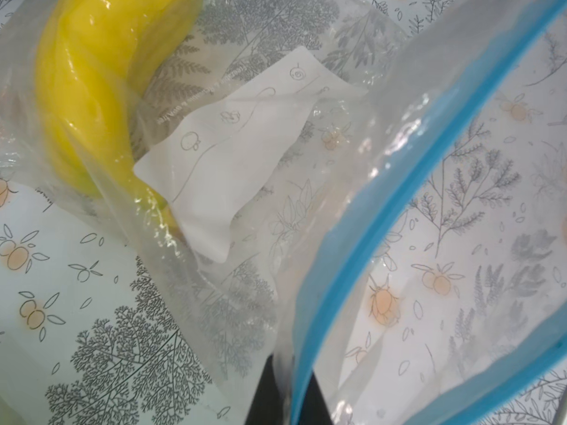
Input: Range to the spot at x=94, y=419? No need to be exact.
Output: Looks like 17 centimetres.
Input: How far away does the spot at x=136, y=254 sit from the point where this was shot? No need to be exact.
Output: Depth: 19 centimetres.
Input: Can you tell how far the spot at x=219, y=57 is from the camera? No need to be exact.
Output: The depth is 23 centimetres.
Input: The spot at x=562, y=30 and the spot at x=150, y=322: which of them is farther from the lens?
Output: I think the spot at x=562, y=30.
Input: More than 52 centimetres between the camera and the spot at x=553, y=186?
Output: no
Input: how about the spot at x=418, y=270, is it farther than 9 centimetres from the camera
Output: yes
